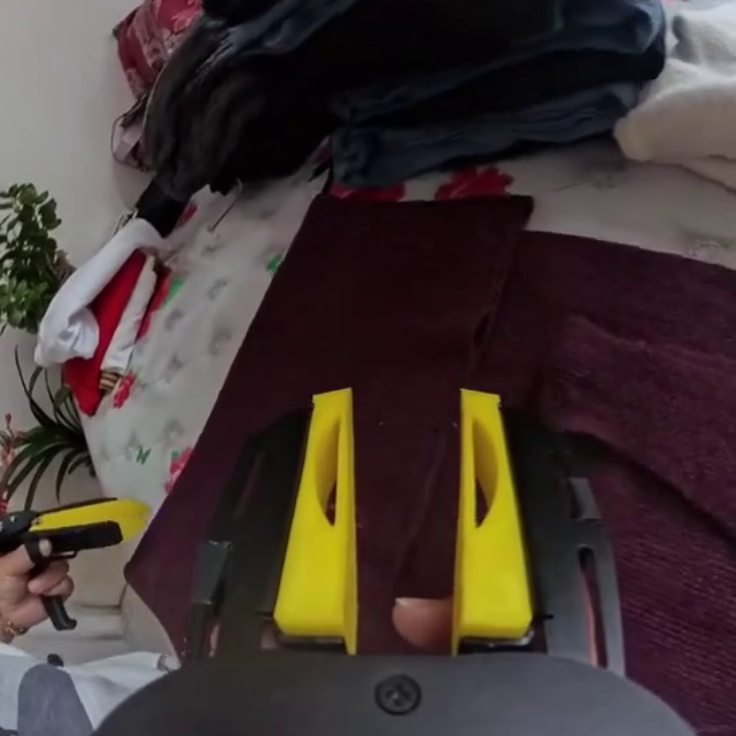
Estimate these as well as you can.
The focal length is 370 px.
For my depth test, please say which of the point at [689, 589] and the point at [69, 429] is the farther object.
The point at [69, 429]
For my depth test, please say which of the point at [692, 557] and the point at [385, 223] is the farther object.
The point at [385, 223]
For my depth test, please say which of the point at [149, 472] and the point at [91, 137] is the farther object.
The point at [91, 137]
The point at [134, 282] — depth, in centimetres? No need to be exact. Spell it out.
Seventy-two centimetres
